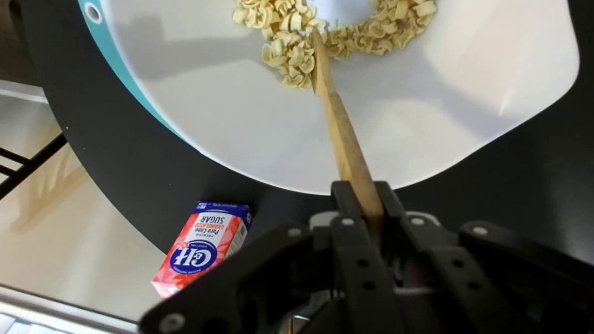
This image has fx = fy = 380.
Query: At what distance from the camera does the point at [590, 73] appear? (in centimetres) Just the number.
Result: 37.1
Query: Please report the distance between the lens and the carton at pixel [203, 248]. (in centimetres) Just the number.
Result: 58.0
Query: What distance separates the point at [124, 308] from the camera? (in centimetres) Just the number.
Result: 100.3
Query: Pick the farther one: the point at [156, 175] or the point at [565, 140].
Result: point at [156, 175]
